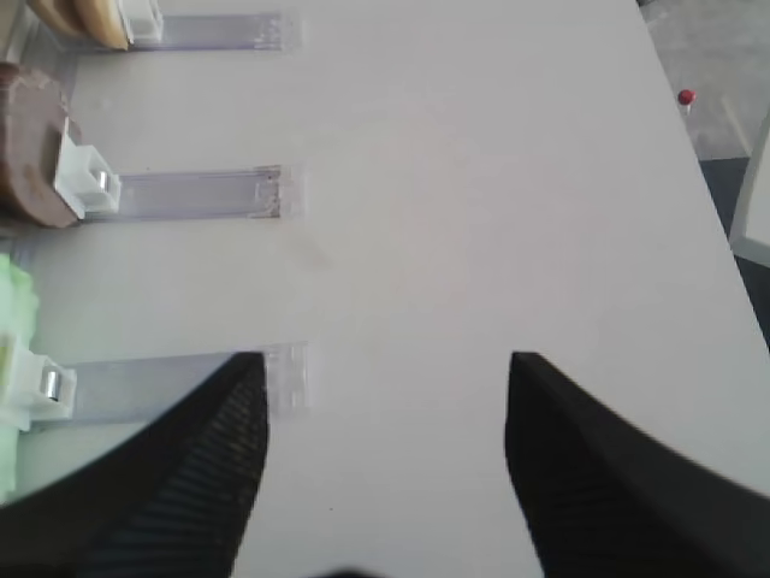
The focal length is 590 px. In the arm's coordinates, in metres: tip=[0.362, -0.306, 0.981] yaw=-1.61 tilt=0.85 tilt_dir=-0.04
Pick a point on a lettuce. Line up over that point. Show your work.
Lettuce: pixel (15, 302)
Where the gripper would land: (380, 499)
Error right in the picture ≈ -0.181 m
Error up in the picture ≈ 0.084 m
Picture right, in the arm's axes = (cos(yaw), sin(yaw)) = (cos(-1.61), sin(-1.61)) = (-0.039, -0.999)
Picture up, in the arm's axes = (-sin(yaw), cos(yaw)) = (0.999, -0.039)
Move = error right × picture right + error up × picture up = -0.181 × (-0.039, -0.999) + 0.084 × (0.999, -0.039) = (0.091, 0.178) m
New position = tip + move = (0.362, -0.306) + (0.091, 0.178) = (0.453, -0.128) m
Length of the move = √(0.091² + 0.178²) = 0.200 m
Lined up to begin with (within 0.02 m)? 0.200 ≥ 0.02, so no
